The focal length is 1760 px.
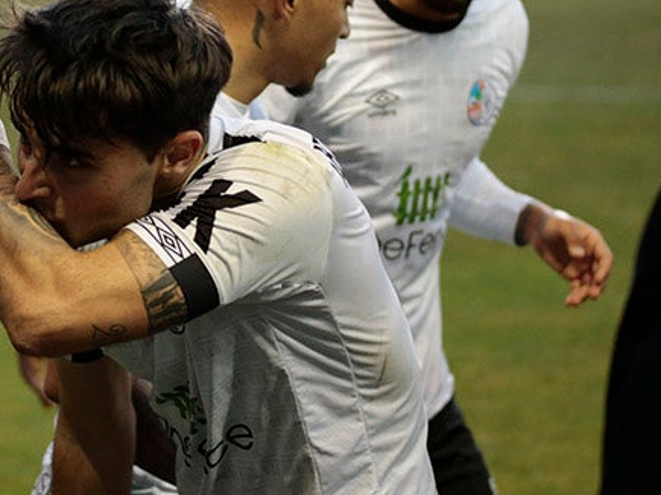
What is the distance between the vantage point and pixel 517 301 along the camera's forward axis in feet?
30.7

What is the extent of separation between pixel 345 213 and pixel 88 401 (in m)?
0.59

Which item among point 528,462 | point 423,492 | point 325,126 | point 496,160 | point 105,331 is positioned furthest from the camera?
point 496,160

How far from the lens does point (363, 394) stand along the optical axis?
2579mm

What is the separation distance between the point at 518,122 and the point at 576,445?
303 inches

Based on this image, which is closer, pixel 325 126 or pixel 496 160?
pixel 325 126

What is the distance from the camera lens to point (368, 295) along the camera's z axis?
254cm

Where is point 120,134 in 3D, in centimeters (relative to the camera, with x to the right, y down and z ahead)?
(-28, -15, 231)

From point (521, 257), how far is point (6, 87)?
8147 millimetres

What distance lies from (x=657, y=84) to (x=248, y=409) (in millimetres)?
14223

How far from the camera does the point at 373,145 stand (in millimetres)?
4173

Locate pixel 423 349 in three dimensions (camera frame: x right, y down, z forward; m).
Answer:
(0.21, 0.24, 4.16)

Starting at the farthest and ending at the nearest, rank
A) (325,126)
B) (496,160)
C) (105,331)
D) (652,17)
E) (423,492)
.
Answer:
(652,17) > (496,160) > (325,126) > (423,492) > (105,331)

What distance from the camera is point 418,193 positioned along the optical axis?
13.9ft

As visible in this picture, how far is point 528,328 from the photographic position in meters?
8.81

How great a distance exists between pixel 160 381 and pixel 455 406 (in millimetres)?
1764

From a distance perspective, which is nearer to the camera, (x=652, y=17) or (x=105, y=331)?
(x=105, y=331)

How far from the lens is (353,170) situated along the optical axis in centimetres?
417

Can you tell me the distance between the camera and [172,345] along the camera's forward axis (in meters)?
2.56

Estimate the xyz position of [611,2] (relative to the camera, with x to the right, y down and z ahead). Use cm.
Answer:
(362, -318, 2312)

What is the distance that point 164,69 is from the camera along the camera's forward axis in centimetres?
229

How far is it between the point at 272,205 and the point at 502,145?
11.2m

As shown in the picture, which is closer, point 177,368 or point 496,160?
point 177,368
